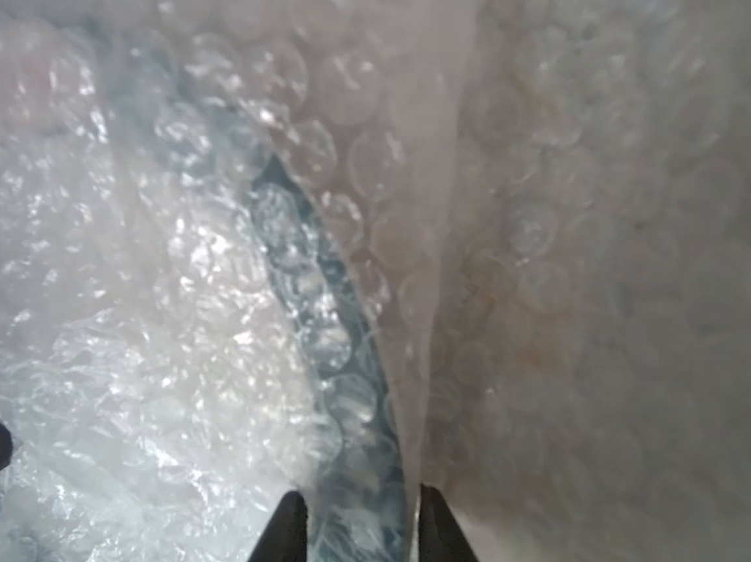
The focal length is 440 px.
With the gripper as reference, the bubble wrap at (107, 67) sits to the left.
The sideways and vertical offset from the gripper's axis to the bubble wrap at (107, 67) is 48 mm left and 79 mm up.
